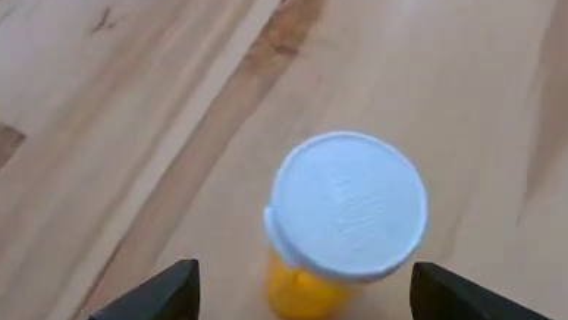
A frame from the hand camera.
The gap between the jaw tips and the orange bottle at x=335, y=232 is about 1.5 inches.
